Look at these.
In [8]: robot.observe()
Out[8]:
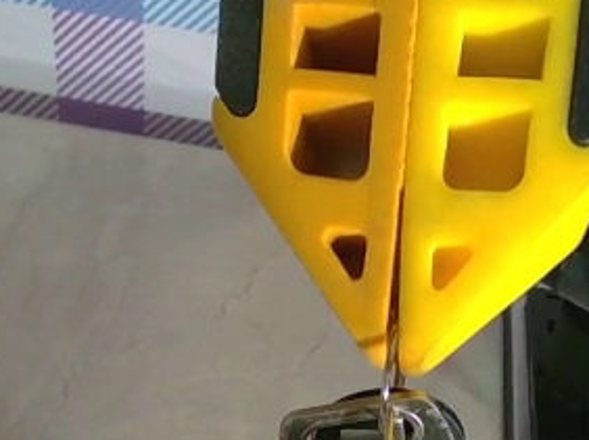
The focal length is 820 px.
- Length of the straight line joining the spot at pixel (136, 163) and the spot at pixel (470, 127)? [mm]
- 621 millimeters
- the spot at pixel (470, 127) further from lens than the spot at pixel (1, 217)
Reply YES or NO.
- NO
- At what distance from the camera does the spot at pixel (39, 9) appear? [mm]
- 792 millimeters
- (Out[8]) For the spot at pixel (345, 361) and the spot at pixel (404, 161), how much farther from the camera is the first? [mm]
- 410 millimeters
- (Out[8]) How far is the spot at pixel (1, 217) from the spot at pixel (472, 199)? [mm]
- 570 millimeters
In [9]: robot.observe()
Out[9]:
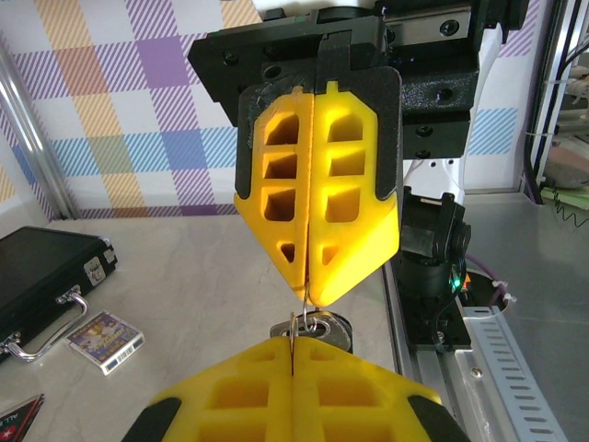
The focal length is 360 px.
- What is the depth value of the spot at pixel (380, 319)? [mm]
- 462 millimeters
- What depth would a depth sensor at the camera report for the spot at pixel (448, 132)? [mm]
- 144 millimeters
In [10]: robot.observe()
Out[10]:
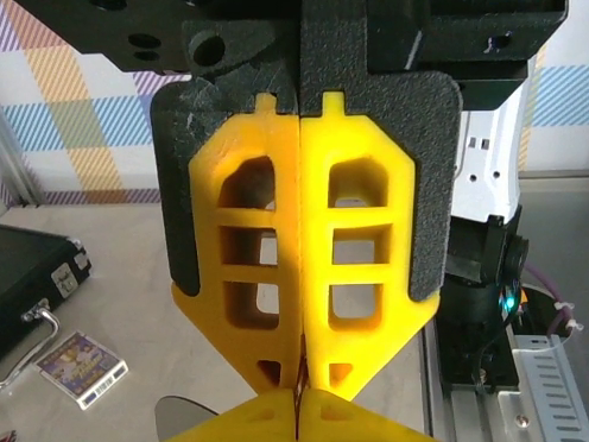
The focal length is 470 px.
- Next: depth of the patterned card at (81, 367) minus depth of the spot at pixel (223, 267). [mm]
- 402 millimeters
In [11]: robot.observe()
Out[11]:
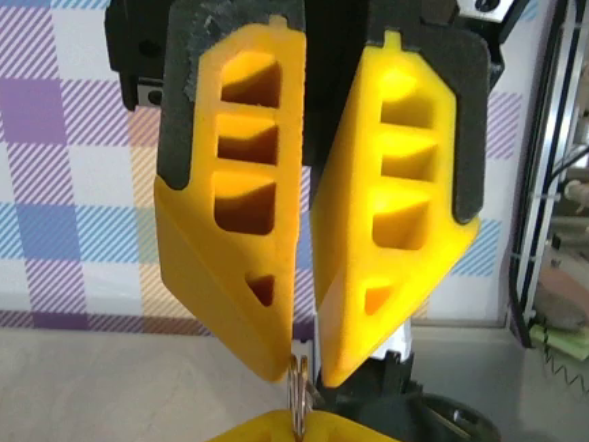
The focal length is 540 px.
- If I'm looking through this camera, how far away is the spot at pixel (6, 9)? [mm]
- 691 millimeters
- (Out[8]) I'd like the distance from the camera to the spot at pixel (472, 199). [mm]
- 94 millimeters
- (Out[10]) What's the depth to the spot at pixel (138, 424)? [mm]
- 442 millimeters
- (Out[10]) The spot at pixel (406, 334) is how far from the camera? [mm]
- 86 millimeters
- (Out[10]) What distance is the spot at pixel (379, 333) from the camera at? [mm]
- 86 millimeters
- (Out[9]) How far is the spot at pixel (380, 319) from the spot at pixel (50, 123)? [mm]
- 797 millimeters
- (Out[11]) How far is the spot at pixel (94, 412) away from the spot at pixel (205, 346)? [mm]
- 176 millimeters
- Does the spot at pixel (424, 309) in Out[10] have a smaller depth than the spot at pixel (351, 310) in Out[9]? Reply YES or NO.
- YES
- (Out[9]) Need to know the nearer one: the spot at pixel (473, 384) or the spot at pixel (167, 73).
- The spot at pixel (473, 384)
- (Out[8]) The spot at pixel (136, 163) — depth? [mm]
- 698 millimeters
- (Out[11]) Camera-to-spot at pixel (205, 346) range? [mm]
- 726 millimeters
